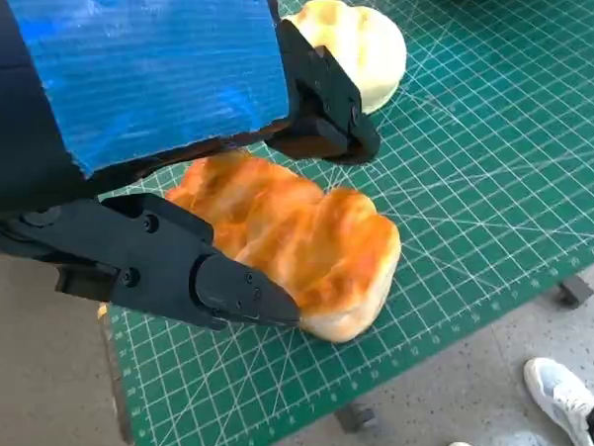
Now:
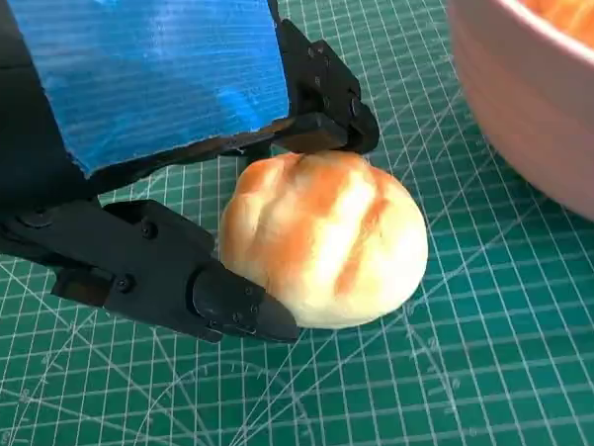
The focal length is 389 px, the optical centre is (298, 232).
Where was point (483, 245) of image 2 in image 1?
[437, 39]
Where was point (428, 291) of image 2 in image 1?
[413, 73]
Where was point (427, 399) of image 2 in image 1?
[439, 122]
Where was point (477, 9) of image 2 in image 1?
out of view
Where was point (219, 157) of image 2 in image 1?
hidden
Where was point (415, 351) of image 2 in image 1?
[420, 104]
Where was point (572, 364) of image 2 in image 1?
[516, 73]
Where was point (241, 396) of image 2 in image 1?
[320, 169]
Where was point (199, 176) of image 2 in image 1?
hidden
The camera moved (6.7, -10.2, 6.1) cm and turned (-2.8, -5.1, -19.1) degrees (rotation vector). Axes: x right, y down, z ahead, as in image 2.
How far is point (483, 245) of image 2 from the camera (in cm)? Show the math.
In image 1: (437, 39)
Lens distortion: small
With the camera's turn undone = (437, 39) rotated by (2.8, 5.1, 19.1) degrees = (544, 72)
Shift in y = 72 - 245 = -173 px
Pixels from centre = 72 - 232 = -160 px
Depth = (focal length * move down - pixels from centre * move ahead) / shift = (389 * (-10.2) - (-160) * 6.1) / (-173) = (-3967.8 - (-976)) / (-173) = -2991.8 / (-173) = 17.3 cm
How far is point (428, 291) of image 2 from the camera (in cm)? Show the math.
In image 1: (413, 73)
Lens distortion: small
With the camera's turn undone = (413, 73) rotated by (2.8, 5.1, 19.1) degrees = (506, 100)
Shift in y = 100 - 291 = -191 px
Pixels from centre = 100 - 232 = -132 px
Depth = (focal length * move down - pixels from centre * move ahead) / shift = (389 * (-10.2) - (-132) * 6.1) / (-191) = (-3967.8 - (-805.2)) / (-191) = -3162.6 / (-191) = 16.6 cm
